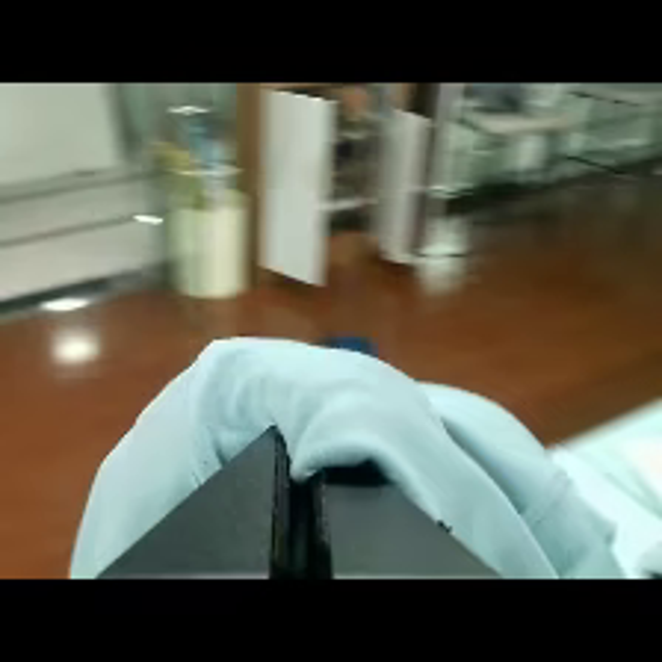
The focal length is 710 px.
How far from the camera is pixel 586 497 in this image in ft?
3.27

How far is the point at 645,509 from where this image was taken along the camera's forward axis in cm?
97.6

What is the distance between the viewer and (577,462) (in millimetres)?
1061

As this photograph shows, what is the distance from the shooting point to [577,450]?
1.08 meters

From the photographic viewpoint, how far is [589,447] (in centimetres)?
109.1

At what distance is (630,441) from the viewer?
110.0 centimetres
